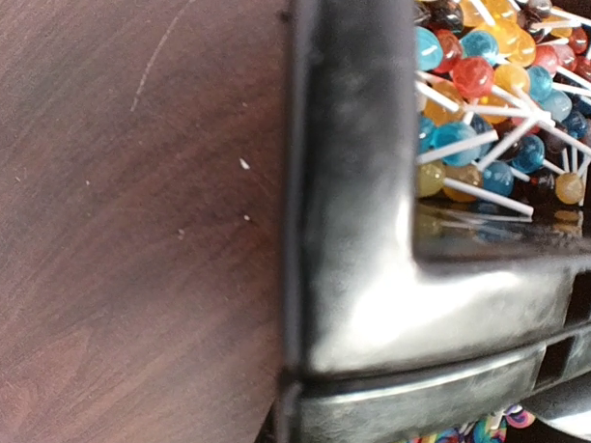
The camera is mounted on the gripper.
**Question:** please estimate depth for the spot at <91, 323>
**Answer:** Maybe 13.5 cm.

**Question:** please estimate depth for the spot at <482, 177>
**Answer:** Maybe 10.4 cm.

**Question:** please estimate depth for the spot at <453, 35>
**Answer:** Maybe 9.7 cm.

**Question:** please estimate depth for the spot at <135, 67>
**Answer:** Maybe 11.6 cm.

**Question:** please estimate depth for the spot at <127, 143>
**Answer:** Maybe 12.2 cm.

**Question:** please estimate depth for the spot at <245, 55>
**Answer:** Maybe 11.9 cm.

